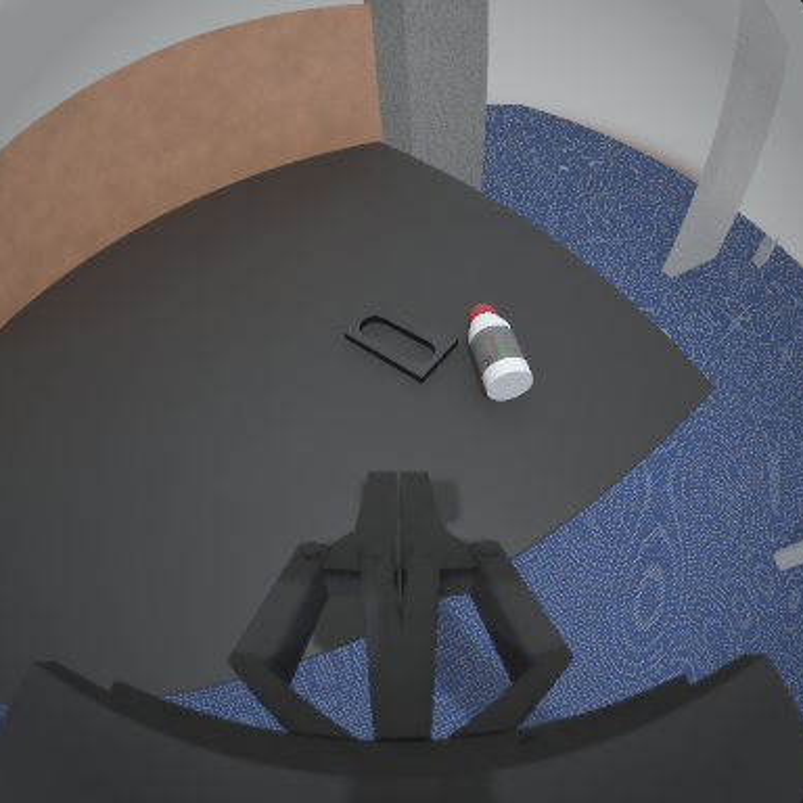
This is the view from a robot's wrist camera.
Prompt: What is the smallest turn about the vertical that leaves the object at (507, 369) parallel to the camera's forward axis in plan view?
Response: 4°

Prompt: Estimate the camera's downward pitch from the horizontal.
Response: 57°

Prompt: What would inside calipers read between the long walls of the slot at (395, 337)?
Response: 3.0cm

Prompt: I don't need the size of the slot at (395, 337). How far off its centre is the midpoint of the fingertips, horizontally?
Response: 20.9cm

